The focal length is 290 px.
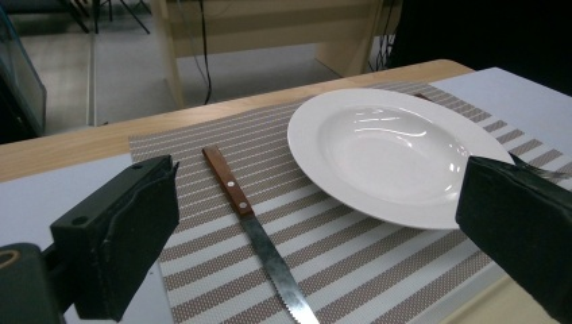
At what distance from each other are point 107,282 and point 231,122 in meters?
0.308

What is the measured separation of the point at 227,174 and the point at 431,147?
0.222 metres

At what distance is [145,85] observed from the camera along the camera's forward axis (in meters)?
1.914

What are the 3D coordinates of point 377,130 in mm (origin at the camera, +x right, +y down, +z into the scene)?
(107, -37, 344)

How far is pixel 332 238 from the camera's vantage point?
0.237 m

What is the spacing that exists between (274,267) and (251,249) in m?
0.025

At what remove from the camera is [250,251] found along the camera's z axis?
8.78 inches

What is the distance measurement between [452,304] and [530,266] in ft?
0.525

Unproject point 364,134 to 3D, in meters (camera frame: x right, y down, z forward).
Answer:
(0.091, -0.032, 0.338)

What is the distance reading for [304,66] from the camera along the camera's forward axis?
7.476 feet

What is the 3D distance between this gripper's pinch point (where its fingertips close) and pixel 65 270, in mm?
78

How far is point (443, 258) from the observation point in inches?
8.98

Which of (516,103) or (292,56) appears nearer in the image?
(516,103)

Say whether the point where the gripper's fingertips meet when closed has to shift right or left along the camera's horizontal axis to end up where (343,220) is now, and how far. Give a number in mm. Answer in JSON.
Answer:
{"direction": "right", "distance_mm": 40}

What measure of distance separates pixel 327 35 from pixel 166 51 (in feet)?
2.927

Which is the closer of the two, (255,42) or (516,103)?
(516,103)

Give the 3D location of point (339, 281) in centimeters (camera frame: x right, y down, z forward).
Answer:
(3.8, 8.5, 20.9)

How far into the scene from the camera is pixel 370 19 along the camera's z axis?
5.826 ft

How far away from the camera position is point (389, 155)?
0.316m

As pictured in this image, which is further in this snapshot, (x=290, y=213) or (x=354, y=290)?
(x=290, y=213)

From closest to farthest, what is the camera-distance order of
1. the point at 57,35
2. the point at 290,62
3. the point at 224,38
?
the point at 224,38
the point at 290,62
the point at 57,35

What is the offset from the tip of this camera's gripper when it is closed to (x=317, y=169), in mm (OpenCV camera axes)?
(18, -1, 138)

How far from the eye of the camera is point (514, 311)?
0.196 metres

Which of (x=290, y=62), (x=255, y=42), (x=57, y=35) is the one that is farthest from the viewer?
(x=57, y=35)

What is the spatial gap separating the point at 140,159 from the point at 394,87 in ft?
1.249

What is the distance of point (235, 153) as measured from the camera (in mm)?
313

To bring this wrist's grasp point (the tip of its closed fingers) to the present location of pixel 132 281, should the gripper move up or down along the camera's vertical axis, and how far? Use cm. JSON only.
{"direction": "down", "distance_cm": 2.1}
